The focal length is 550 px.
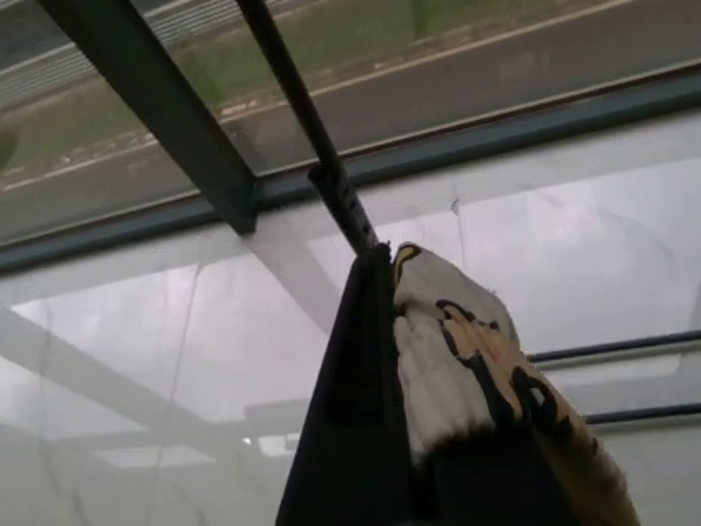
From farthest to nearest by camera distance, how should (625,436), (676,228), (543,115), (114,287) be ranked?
1. (114,287)
2. (543,115)
3. (676,228)
4. (625,436)

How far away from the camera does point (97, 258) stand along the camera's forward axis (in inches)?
74.85

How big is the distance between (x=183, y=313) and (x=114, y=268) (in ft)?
1.326

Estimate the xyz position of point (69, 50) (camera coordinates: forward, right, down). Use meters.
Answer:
(1.308, -0.685, -0.517)

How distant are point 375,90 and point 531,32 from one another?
0.403 meters

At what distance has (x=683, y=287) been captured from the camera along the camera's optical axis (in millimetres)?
1161

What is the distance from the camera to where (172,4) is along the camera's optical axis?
1243mm

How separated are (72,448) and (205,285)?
22.99 inches

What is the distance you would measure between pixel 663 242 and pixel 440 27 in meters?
0.718

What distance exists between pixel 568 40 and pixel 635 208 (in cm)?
43.8

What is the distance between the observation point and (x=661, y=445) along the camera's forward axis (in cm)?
101.4

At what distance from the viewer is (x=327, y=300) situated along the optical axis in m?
1.452

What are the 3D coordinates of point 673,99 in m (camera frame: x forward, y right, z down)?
(1.369, 0.814, -0.414)

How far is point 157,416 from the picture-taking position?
1.445m

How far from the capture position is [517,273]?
4.310 ft

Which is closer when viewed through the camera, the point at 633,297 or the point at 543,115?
the point at 633,297

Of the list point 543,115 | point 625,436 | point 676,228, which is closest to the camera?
point 625,436

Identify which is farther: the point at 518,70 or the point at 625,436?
the point at 518,70

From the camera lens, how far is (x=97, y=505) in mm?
1350

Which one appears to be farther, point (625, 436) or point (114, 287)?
point (114, 287)

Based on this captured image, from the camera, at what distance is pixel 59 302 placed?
1.850 meters

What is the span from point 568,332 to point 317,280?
667mm

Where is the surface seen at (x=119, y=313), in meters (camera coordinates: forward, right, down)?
(1.710, -0.740, 0.163)
